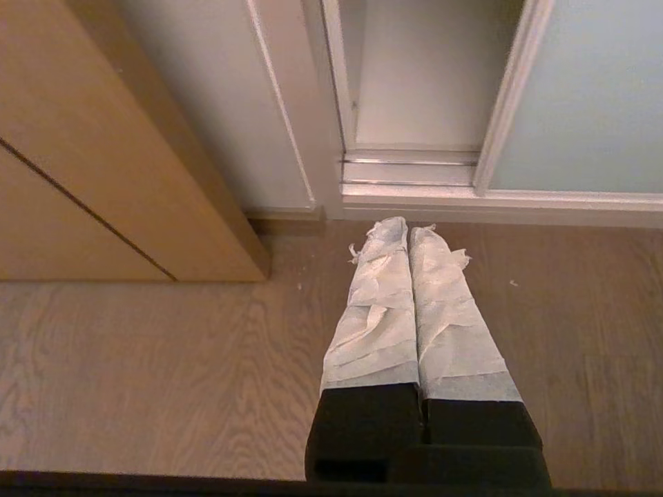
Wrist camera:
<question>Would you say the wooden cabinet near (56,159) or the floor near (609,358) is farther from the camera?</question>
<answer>the floor</answer>
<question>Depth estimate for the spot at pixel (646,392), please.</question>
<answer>about 63.3 cm</answer>
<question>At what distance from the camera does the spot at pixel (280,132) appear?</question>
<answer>about 58.4 cm</answer>
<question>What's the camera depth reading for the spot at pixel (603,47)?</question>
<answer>about 44.8 cm</answer>
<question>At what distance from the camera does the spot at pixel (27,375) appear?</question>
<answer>about 76.5 cm</answer>
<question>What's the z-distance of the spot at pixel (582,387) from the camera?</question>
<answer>about 64.6 cm</answer>
